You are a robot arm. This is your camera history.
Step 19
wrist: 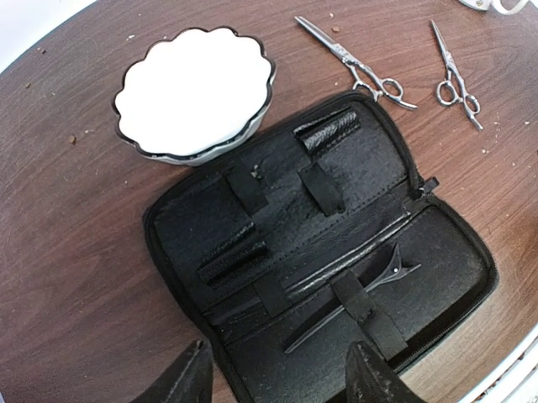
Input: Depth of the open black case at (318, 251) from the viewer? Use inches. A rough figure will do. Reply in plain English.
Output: The open black case at (318, 251) has a depth from the camera of 8in.
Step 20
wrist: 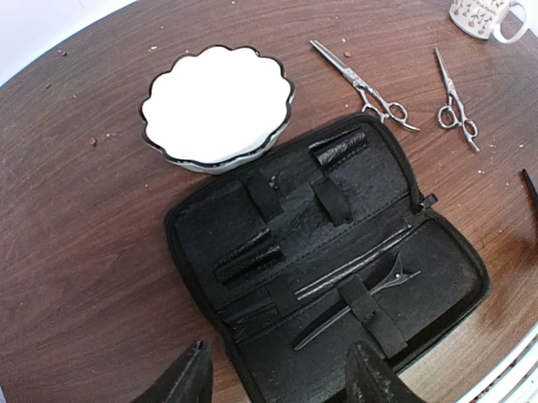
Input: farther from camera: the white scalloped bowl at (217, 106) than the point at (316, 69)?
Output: Nope
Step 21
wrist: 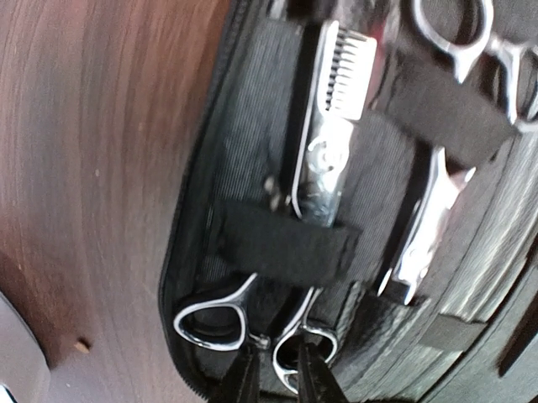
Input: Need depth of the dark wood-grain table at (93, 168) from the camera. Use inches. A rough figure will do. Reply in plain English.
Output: From where the picture was taken, the dark wood-grain table at (93, 168) is about 3in away.
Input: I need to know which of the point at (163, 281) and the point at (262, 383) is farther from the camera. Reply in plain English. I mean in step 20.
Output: Between the point at (163, 281) and the point at (262, 383), the object deeper in the scene is the point at (163, 281).
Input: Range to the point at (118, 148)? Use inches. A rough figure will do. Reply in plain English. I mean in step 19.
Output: The point at (118, 148) sits 10in from the camera.
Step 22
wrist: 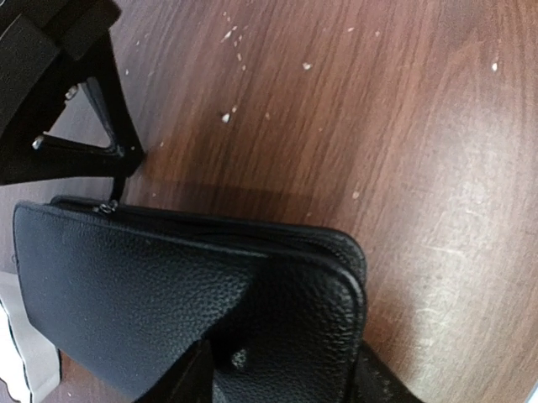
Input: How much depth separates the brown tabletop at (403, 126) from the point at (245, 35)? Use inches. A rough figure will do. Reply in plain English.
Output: The distance from the camera to the point at (245, 35) exceeds that to the brown tabletop at (403, 126) by 1in.
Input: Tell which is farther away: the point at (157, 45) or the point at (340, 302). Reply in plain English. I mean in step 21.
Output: Between the point at (157, 45) and the point at (340, 302), the greater distance from the camera belongs to the point at (340, 302).
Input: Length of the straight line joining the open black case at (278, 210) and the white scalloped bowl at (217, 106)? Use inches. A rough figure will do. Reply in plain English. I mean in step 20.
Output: The 3D distance between the open black case at (278, 210) and the white scalloped bowl at (217, 106) comes to 4in.
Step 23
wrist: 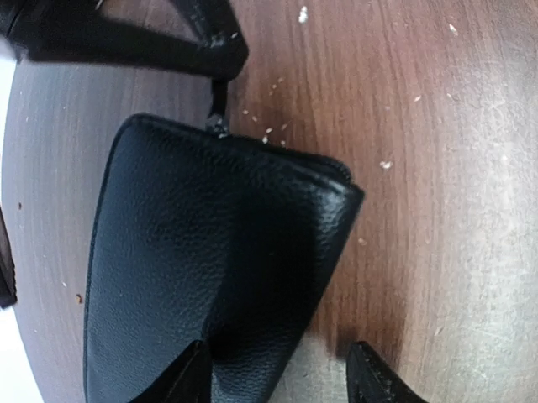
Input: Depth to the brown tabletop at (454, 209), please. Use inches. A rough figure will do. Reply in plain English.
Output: From where the picture was taken, the brown tabletop at (454, 209) is about 3in away.
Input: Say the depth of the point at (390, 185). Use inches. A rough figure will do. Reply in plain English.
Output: The photo places the point at (390, 185) at a depth of 4in.
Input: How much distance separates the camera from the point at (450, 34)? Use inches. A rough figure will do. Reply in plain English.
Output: Looking through the camera, the point at (450, 34) is about 3in away.
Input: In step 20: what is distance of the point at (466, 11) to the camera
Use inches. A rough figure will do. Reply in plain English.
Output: The point at (466, 11) has a depth from the camera of 12in.
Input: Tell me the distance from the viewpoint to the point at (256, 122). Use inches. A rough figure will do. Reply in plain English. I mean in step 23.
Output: Measured from the camera, the point at (256, 122) is 5in away.
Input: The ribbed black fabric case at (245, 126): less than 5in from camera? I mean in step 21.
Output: Yep
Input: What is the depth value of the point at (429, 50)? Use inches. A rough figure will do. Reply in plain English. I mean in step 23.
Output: The z-distance from the camera to the point at (429, 50) is 3in.
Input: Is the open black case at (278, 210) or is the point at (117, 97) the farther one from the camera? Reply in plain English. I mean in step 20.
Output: Checking the open black case at (278, 210) against the point at (117, 97), the farther from the camera turns out to be the point at (117, 97).
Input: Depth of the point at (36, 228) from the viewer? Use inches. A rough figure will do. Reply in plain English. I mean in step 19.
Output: The point at (36, 228) appears at a camera distance of 9in.
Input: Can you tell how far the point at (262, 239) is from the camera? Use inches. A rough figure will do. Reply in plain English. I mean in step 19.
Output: The camera depth at the point at (262, 239) is 8in.
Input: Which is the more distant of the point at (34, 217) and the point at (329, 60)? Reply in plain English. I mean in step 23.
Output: Of the point at (34, 217) and the point at (329, 60), the more distant from the viewpoint is the point at (34, 217).
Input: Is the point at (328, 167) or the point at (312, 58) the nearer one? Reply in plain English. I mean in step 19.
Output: Of the two, the point at (328, 167) and the point at (312, 58), the one nearest the camera is the point at (328, 167).
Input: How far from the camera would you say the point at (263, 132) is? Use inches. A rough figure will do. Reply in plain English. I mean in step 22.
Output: The point at (263, 132) has a depth from the camera of 5in.
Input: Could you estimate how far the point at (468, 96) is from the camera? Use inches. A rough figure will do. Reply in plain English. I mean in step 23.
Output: The camera depth at the point at (468, 96) is 3in.
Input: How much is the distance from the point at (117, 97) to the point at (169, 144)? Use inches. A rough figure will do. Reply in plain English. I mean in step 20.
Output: The segment joining the point at (117, 97) and the point at (169, 144) has a length of 6in.
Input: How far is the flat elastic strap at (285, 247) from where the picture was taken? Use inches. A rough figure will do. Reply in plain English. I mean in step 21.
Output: Along the camera's viewing axis, the flat elastic strap at (285, 247) is 3in out.
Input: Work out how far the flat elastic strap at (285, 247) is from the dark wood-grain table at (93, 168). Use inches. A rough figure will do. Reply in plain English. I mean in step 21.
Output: The estimated distance from the dark wood-grain table at (93, 168) to the flat elastic strap at (285, 247) is 3in.
